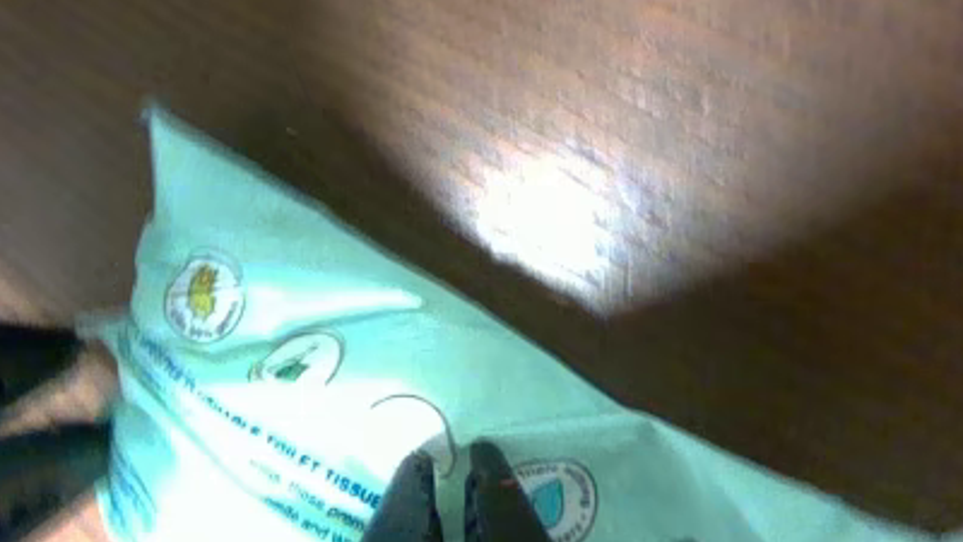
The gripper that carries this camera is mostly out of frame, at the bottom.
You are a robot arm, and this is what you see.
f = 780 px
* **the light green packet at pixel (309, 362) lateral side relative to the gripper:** Left
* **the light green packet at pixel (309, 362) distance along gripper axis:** 0.9 inches
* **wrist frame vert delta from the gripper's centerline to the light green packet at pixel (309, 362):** 0.3 inches up
